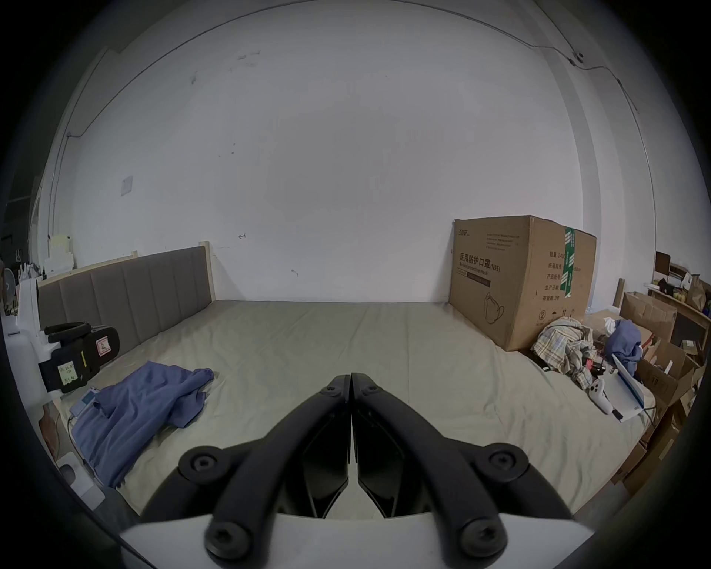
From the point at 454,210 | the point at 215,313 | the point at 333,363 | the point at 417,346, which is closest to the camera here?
the point at 333,363

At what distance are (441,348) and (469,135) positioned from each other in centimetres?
122.8

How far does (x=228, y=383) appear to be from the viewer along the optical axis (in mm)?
474

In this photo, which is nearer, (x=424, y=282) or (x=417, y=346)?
(x=417, y=346)

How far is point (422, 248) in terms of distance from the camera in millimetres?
1162

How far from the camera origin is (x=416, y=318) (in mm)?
968

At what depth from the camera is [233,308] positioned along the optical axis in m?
1.049

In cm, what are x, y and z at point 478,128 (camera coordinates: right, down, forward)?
(77.2, -98.0, 92.4)

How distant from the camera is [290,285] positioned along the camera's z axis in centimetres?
120.9

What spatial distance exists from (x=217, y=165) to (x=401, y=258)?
1.317 metres

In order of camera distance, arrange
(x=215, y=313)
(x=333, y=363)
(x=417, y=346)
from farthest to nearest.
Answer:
(x=215, y=313), (x=417, y=346), (x=333, y=363)

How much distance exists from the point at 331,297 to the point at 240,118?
1.321 meters

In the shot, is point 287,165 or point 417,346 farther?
point 287,165

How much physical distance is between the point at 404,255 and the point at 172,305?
1295 millimetres

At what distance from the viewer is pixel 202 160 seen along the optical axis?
100.0 centimetres

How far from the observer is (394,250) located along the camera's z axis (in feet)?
3.829

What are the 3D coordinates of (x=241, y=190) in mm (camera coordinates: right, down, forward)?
(-690, -570, 1068)

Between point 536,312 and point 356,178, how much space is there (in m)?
1.069

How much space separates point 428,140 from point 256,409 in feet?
4.662

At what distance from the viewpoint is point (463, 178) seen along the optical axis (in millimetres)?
1036

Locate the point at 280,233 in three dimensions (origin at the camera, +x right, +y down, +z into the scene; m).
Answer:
(-0.433, -0.297, 1.138)

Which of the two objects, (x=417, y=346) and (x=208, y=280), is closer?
(x=417, y=346)

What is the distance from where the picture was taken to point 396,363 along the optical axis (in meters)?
0.619
